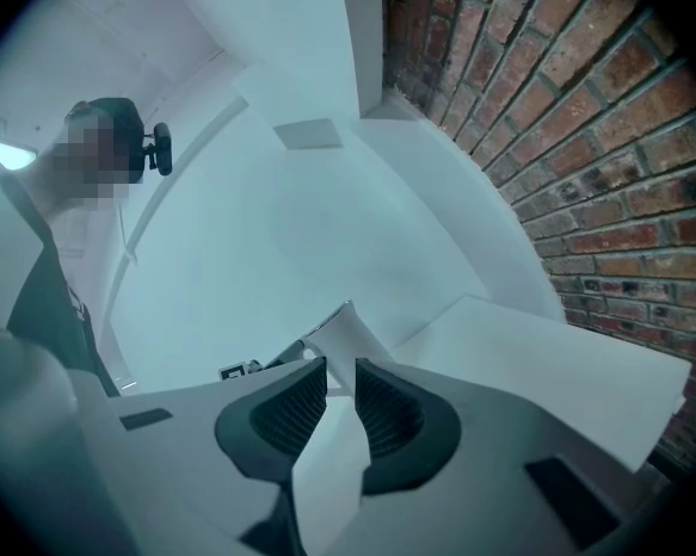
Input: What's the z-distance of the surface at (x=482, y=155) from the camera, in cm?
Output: It's roughly 33.4 cm from the lens.
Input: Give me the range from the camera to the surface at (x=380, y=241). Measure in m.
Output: It's about 0.586 m away.
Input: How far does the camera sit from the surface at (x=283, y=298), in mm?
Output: Approximately 638 mm.
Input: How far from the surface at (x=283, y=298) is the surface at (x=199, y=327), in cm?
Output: About 50.1 cm.
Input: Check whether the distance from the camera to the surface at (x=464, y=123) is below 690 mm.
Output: yep
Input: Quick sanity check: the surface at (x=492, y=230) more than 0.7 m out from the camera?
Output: nope
